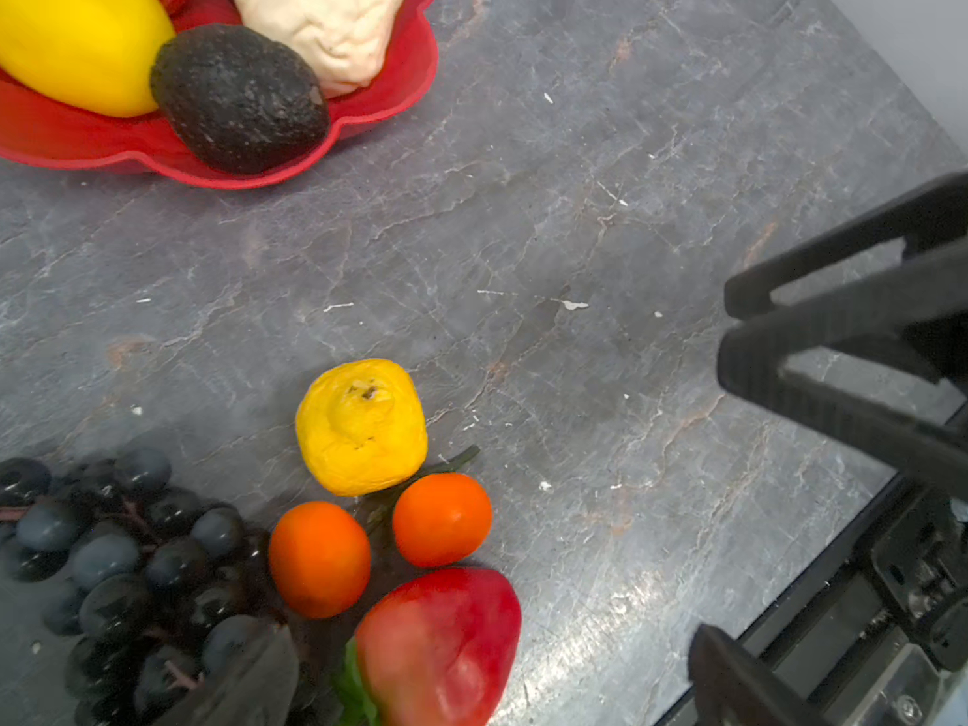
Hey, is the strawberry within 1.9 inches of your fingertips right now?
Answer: No
